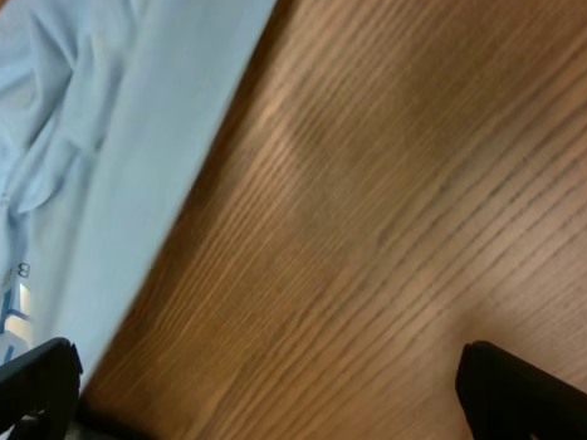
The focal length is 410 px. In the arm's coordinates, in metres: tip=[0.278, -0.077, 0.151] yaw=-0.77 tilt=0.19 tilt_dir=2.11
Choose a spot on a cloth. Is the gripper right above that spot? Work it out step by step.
Cloth: pixel (35, 167)
Spot straight below the gripper: (319, 172)
Offset right in the image ≈ -0.192 m
Offset up in the image ≈ -0.006 m
Image right, in the arm's axes = (cos(yaw), sin(yaw)) = (cos(-0.77), sin(-0.77)) = (0.718, -0.696)
Image up, in the arm's axes = (-sin(yaw), cos(yaw)) = (0.696, 0.718)
Move = offset right × image right + offset up × image up = -0.192 × (0.718, -0.696) + (-0.006) × (0.696, 0.718) = (-0.142, 0.129) m
Target = tip + move = (0.278, -0.077) + (-0.142, 0.129) = (0.136, 0.052) m
Length of the move = √((-0.142)² + 0.129²) = 0.192 m
Lined up (within 0.02 m)? 0.192 ≥ 0.02, so no
